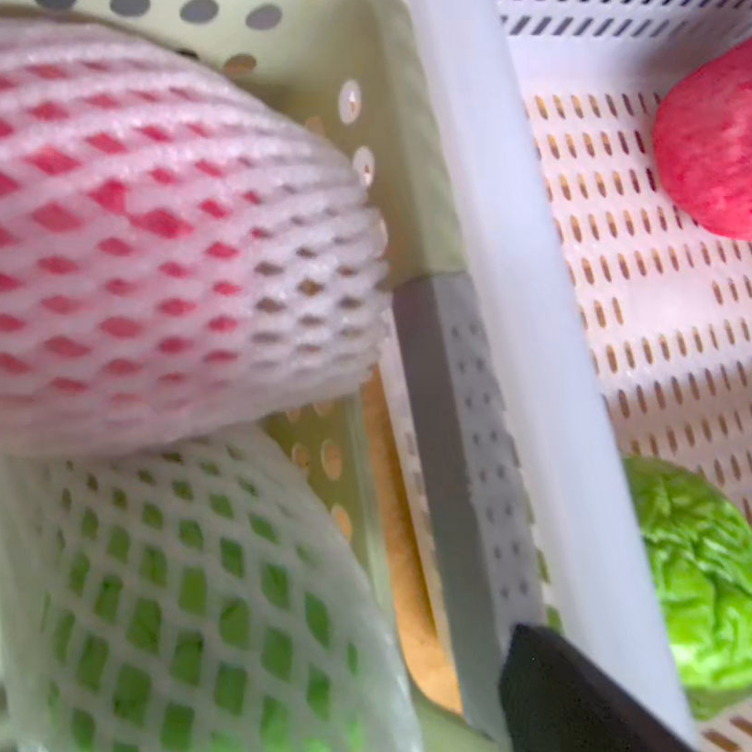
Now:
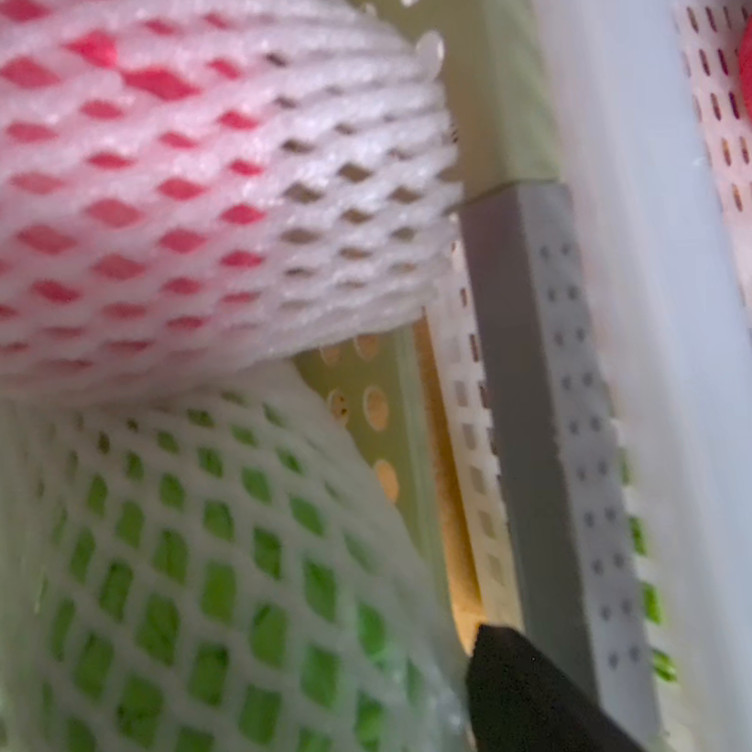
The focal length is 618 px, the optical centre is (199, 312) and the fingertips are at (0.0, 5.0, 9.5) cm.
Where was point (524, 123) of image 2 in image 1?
[436, 225]
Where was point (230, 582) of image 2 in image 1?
[202, 582]
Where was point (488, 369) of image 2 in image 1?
[417, 426]
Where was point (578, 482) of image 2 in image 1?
[487, 522]
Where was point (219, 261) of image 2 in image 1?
[202, 324]
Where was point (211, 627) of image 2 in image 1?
[188, 619]
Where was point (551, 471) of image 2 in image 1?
[467, 513]
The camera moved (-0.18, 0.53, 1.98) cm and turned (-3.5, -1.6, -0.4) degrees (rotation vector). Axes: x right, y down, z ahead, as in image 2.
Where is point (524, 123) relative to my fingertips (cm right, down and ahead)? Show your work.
In image 1: (436, 225)
Lens distortion: small
Without the rotation = (436, 225) rotated by (3.5, 1.6, 0.4) degrees = (459, 187)
Shift in x = 459 − 524 = -65 px
Pixels from centre = 459 − 199 = 260 px
Depth = (focal length × move right − pixels from centre × move ahead) / shift = (618 × (-0.18) − 260 × 1.98) / (-65) = (-111.24 − 514.8) / (-65) = -626.04 / (-65) = 9.6 cm
Right of the camera ≈ 5.0 cm
Down from the camera ≈ -2.8 cm
From the fingertips = (right, down, depth) − fingertips = (5.0, -2.8, 9.6) − (0.0, 5.0, 9.5) = (5.0, -7.8, 0.1) cm
Is that point where the fingertips would close? no
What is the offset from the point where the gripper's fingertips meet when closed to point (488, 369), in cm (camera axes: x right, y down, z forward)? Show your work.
In image 1: (417, 426)
Lens distortion: small
Without the rotation = (417, 426) rotated by (3.5, 1.6, 0.4) degrees = (434, 390)
Shift in x = 434 − 488 = -54 px
Pixels from centre = 434 − 199 = 235 px
Depth = (focal length × move right − pixels from centre × move ahead) / shift = (618 × (-0.18) − 235 × 1.98) / (-54) = (-111.24 − 465.3) / (-54) = -576.54 / (-54) = 10.7 cm
Right of the camera = (x − centre x) × depth / focal length = (488 − 199) × 10.7 / 618 = 5.0 cm
Down from the camera = (y − centre y) × depth / focal length = (369 − 312) × 10.7 / 618 = 1.0 cm
From the fingertips = (right, down, depth) − fingertips = (5.0, 1.0, 10.7) − (0.0, 5.0, 9.5) = (5.0, -4.0, 1.2) cm
Is that point where the fingertips would close? no
